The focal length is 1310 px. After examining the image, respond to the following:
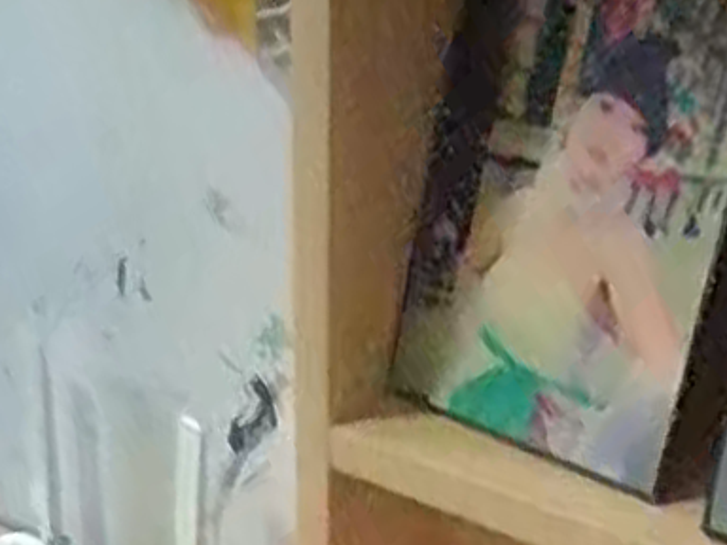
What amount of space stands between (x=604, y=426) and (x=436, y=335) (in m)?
0.086

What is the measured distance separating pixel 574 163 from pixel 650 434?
10.5cm

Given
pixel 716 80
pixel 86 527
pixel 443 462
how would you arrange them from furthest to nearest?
pixel 86 527
pixel 443 462
pixel 716 80

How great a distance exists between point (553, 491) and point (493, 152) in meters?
0.135

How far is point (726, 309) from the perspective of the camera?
0.463 meters

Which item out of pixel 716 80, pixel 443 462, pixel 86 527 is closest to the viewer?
pixel 716 80

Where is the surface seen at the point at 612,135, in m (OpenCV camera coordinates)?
(0.092, -0.051, 0.493)

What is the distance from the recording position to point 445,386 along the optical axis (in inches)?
21.14

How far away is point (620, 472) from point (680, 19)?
0.163m

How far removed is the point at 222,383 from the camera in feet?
2.812

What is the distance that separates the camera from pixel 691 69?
473 mm

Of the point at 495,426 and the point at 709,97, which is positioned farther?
the point at 495,426

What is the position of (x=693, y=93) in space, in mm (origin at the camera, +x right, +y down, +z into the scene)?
(116, -63, 473)

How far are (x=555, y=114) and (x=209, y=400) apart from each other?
420mm

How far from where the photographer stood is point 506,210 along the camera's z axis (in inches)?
20.64

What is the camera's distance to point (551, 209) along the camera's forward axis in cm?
51.0

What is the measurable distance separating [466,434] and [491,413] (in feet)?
0.042

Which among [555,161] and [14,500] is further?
[14,500]

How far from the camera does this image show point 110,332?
2.931ft

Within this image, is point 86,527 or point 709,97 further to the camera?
point 86,527

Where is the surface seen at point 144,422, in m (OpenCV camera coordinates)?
(-0.151, 0.104, 0.898)

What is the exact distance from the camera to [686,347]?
18.63 inches

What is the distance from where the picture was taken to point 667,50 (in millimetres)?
477
